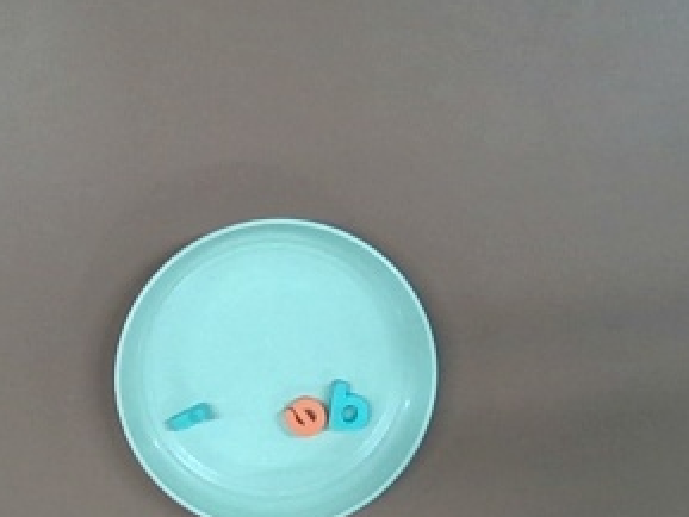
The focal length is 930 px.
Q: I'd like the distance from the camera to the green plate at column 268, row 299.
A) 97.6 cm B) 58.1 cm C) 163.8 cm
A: B
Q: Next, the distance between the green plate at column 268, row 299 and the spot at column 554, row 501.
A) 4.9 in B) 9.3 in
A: B
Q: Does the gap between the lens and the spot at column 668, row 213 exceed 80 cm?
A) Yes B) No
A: B
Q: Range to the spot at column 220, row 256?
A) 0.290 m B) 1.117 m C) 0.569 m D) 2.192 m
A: C
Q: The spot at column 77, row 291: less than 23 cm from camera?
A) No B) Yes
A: A
